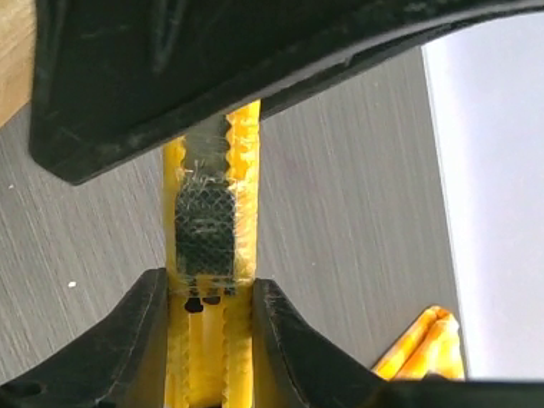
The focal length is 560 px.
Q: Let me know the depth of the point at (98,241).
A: 39.7 cm
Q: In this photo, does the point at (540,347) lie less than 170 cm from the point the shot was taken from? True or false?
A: true
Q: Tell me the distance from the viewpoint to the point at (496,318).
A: 80.3 cm
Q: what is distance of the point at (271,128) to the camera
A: 52.1 cm
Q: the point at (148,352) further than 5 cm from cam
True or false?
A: true
